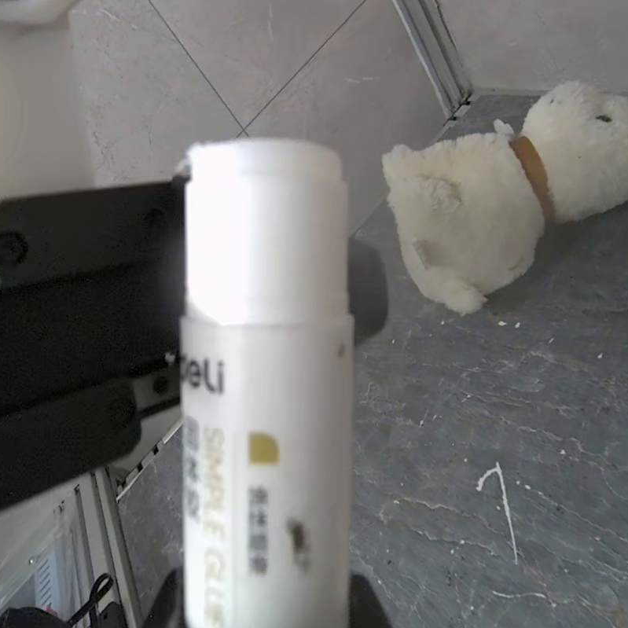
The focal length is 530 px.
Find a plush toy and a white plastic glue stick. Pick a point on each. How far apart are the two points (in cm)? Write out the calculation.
Plush toy: at (480, 192), depth ≈ 46.0 cm
White plastic glue stick: at (266, 329), depth ≈ 6.5 cm
Offset across the image ≈ 20.3 cm
Depth offset = 46.0 - 6.5 = 39.5 cm
Straight-line distance = √(offset across the image² + depth offset²) = √(20.3² + 39.5²) = 44.4 cm
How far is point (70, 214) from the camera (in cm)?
12.4
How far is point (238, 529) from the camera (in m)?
0.067
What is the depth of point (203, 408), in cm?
6.9
